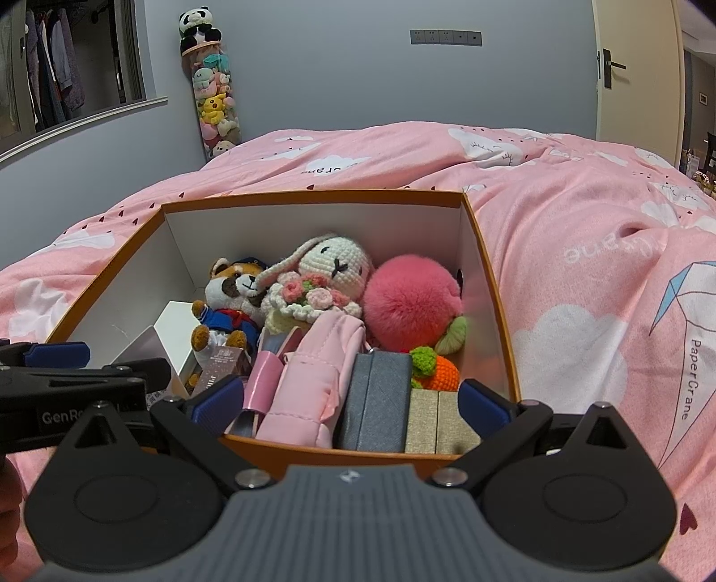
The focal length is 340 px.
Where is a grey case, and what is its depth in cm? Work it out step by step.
Location: (381, 399)
Endpoints: (346, 398), (409, 405)
Size in pixels = √((409 − 346)² + (405 − 398)²) = 63 px
Physical size ≈ 3.3 cm
Depth = focal length × physical size / size in pixels = 340 × 3.3 / 63 = 17.8 cm
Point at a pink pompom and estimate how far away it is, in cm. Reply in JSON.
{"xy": [410, 300], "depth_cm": 25.5}
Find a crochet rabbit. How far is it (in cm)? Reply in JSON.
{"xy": [334, 269], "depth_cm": 26.7}
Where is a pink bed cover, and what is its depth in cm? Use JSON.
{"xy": [582, 269], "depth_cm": 20.1}
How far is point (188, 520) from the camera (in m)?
0.04
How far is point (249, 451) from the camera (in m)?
0.13
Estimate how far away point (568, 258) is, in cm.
21.5
